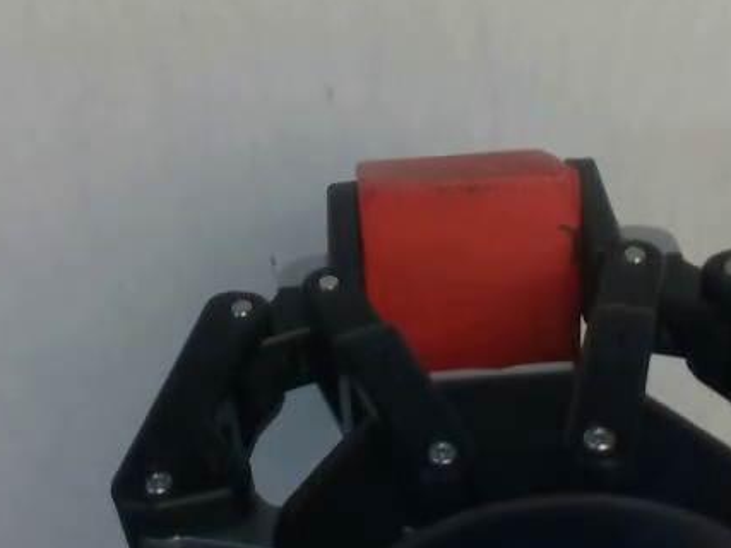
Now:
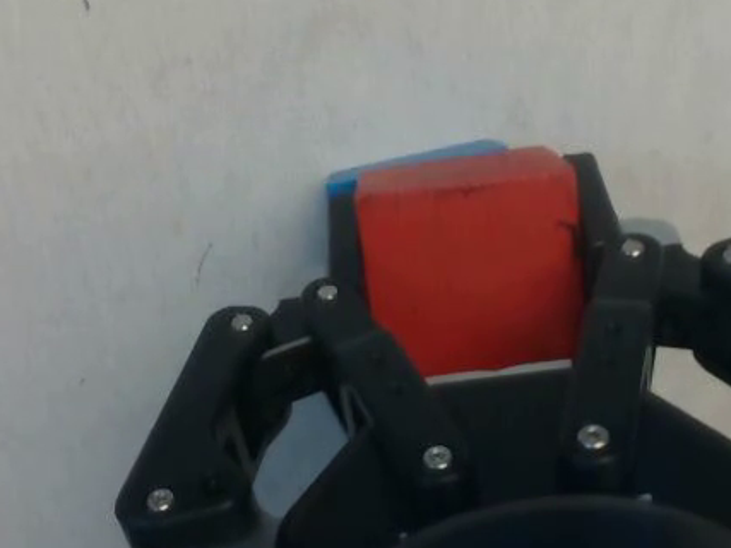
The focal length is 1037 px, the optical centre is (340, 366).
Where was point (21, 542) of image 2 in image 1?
out of view
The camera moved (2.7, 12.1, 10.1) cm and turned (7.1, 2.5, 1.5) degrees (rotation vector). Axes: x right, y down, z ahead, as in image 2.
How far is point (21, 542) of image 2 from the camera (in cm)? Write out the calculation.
Same point in image 1: out of view, so can't triangulate
Estimated depth ≈ 35.3 cm
